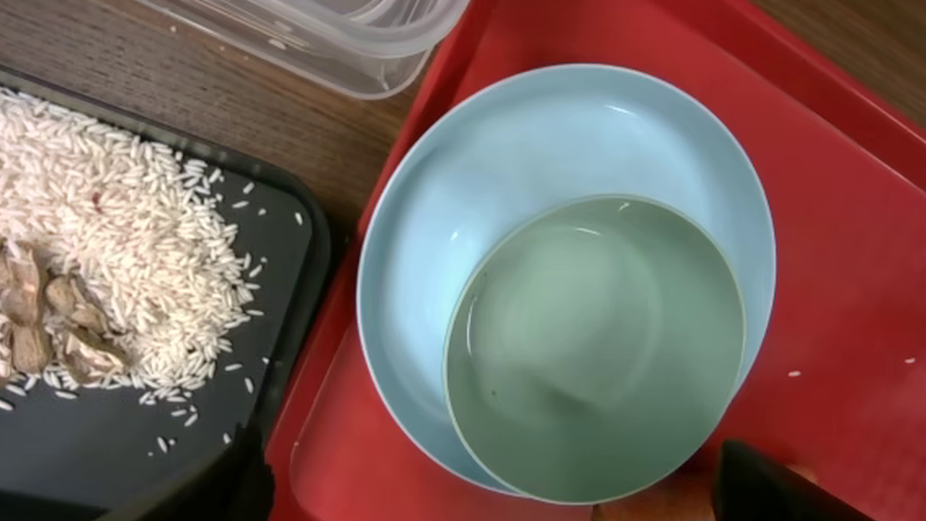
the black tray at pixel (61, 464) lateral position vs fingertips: 171 millimeters left
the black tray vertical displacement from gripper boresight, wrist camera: 86 millimeters down
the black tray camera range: 208 millimeters
